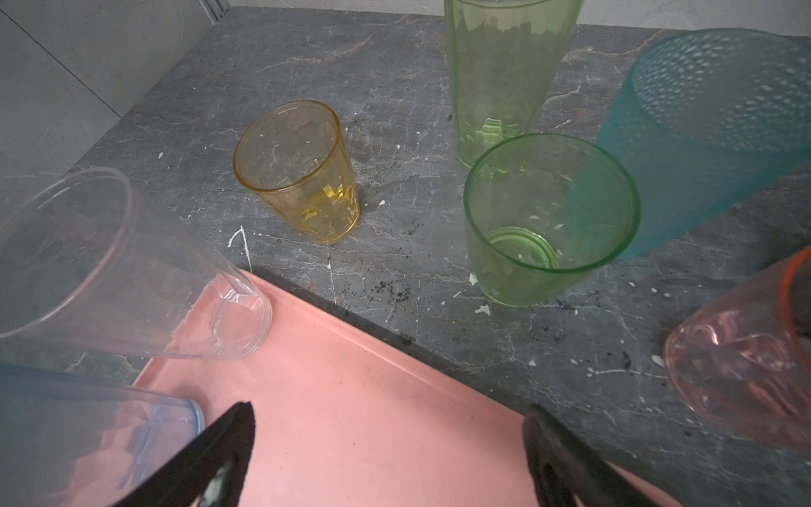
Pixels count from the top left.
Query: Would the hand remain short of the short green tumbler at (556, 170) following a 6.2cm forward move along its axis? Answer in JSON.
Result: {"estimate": true}
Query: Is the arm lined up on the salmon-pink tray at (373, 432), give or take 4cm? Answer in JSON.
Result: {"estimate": false}
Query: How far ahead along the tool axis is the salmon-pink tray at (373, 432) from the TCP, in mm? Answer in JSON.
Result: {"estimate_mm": 62}
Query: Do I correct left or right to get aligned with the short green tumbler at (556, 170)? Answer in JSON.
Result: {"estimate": "right"}
